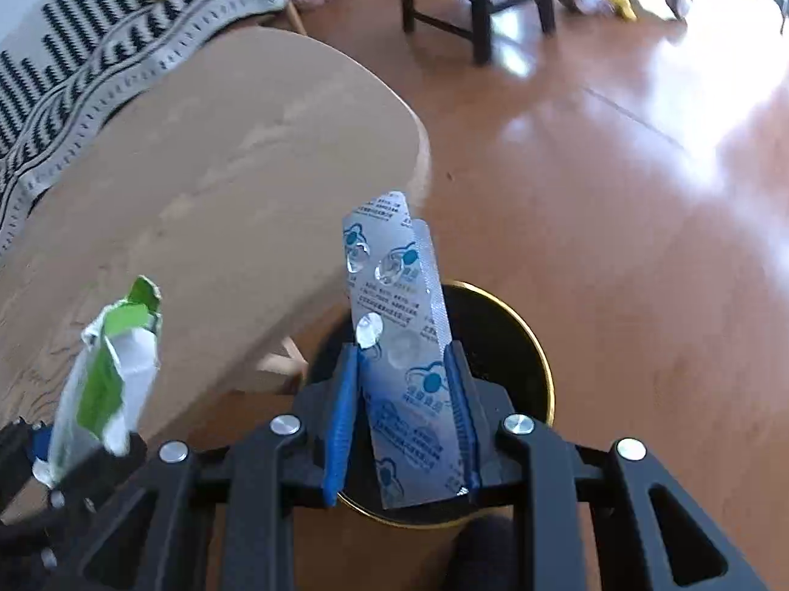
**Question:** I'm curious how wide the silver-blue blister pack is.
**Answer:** Approximately 28 mm.

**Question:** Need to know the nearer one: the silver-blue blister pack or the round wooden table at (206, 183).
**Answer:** The silver-blue blister pack.

